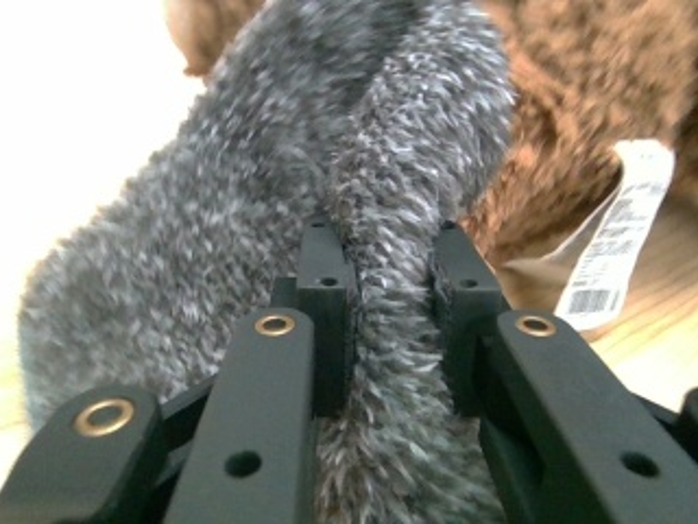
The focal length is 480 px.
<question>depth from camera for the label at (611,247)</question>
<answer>169 mm</answer>
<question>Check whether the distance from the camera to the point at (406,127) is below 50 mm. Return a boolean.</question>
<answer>False</answer>
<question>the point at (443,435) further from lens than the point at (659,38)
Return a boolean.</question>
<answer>False</answer>
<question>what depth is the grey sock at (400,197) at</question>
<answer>94 mm</answer>
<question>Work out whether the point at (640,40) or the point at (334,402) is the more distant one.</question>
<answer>The point at (640,40)</answer>
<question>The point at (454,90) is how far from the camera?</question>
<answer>100 mm</answer>
